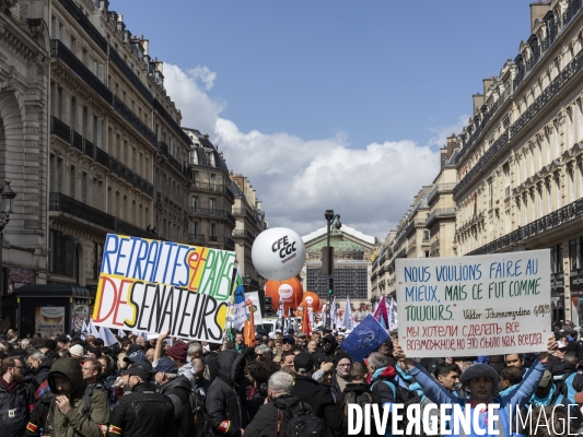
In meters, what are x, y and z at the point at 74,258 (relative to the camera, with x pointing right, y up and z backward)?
(-8.26, -1.52, -37.76)

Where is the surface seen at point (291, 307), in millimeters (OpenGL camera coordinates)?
(0, -2803, -31049)

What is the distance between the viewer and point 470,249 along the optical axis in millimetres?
67661

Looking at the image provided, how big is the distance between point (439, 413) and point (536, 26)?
42.2m

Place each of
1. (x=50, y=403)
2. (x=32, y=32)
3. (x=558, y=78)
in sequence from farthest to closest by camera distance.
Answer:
1. (x=558, y=78)
2. (x=32, y=32)
3. (x=50, y=403)

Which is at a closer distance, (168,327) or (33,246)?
(168,327)

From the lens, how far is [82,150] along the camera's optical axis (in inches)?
1500

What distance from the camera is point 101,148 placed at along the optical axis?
1648 inches

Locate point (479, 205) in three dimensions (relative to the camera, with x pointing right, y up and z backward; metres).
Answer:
(12.14, 0.81, -63.57)

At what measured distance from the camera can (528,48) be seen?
158 feet

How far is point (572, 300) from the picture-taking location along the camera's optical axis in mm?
39796

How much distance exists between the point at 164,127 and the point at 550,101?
81.9 ft

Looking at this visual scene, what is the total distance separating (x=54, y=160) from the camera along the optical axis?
114ft

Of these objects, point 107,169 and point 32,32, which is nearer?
point 32,32

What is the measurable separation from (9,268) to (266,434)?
23.5m

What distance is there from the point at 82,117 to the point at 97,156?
7.61 feet

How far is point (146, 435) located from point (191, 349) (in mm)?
2283

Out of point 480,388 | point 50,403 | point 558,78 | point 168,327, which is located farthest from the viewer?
point 558,78

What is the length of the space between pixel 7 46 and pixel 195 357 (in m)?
22.5

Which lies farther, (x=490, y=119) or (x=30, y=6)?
(x=490, y=119)

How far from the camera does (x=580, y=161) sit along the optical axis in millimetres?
37893

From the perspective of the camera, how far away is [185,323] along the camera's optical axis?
1114 cm

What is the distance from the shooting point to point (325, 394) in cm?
797
